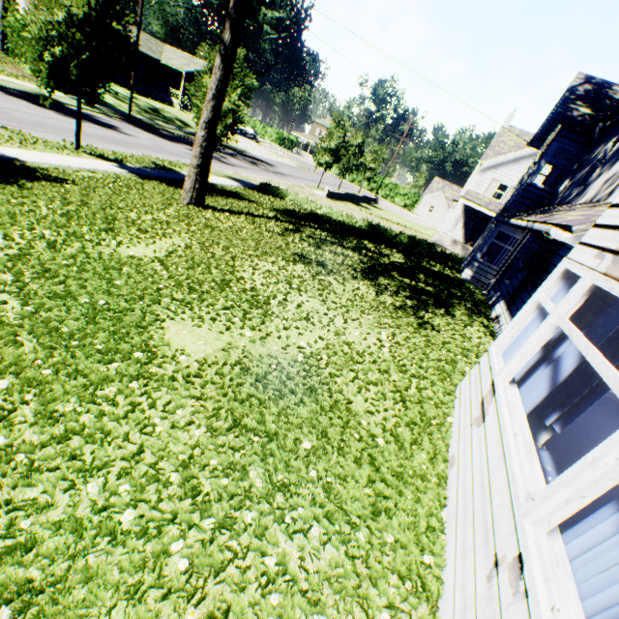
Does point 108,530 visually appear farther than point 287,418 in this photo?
No

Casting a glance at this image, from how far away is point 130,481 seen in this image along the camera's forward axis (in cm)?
249

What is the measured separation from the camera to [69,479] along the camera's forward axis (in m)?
2.36

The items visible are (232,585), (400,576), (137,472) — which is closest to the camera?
(232,585)

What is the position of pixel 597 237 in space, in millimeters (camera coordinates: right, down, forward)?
(3330, -834, 3582)

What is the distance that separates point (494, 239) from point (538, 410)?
11.5m

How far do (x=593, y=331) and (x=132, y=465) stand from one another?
4.77 meters

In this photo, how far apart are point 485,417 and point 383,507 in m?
1.58

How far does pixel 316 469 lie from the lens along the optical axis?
309 cm

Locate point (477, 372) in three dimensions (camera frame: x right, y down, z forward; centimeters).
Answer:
(253, 95, 466)

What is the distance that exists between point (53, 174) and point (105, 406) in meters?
10.5

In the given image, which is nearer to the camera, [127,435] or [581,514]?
[127,435]

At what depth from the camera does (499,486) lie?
2555 millimetres

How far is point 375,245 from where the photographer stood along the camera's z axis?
14.2 meters

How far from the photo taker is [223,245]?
825cm

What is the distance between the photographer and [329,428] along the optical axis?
3.64 metres

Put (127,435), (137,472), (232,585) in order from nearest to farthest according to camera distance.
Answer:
1. (232,585)
2. (137,472)
3. (127,435)

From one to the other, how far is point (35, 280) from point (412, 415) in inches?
224

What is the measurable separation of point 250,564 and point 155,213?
30.7 feet

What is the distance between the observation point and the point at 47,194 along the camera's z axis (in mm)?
7879

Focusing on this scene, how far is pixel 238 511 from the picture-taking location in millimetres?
2561

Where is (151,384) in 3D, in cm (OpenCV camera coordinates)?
(-176, 83, 344)

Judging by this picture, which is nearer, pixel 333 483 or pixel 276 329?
pixel 333 483
